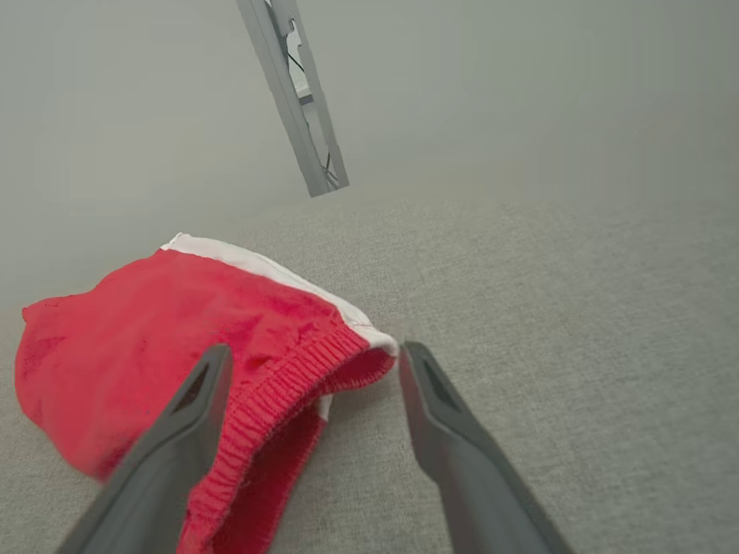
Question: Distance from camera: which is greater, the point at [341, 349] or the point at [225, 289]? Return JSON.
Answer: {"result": "point at [225, 289]"}

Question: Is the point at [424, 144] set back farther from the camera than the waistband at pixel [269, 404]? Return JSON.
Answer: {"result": true}

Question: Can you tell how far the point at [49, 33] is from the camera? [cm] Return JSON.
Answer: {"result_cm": 53.2}

